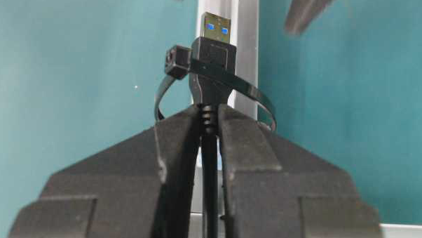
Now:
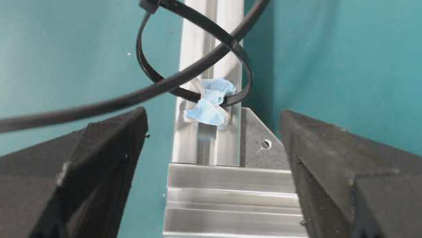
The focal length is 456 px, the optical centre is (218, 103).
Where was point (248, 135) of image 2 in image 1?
hidden
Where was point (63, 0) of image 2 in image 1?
[66, 28]
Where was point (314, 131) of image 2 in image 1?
on the gripper
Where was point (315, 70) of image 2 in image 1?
[329, 106]
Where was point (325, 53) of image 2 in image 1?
[340, 87]
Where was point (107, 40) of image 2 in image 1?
[112, 72]
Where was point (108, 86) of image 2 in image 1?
[113, 123]
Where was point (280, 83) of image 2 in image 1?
[293, 119]
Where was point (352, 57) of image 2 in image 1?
[368, 92]
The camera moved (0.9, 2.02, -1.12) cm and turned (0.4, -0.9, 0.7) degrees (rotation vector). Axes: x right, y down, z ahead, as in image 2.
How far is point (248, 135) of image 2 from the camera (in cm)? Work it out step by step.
Match in image 1: hidden, so can't triangulate
Estimated depth ≈ 20.1 cm
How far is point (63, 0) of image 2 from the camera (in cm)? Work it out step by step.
Match in image 1: (66, 28)
Lens distortion: small
With the camera's turn undone = (66, 28) rotated by (-0.4, 0.9, -0.7) degrees = (73, 33)
Shift in y = 33 − 0 = 33 px
Pixels from centre = 33 − 103 = -70 px
Depth = (focal length × move down − pixels from centre × move ahead) / shift = (456 × 2.02 − (-70) × (-1.12)) / 33 = (921.12 − 78.4) / 33 = 842.72 / 33 = 25.5 cm
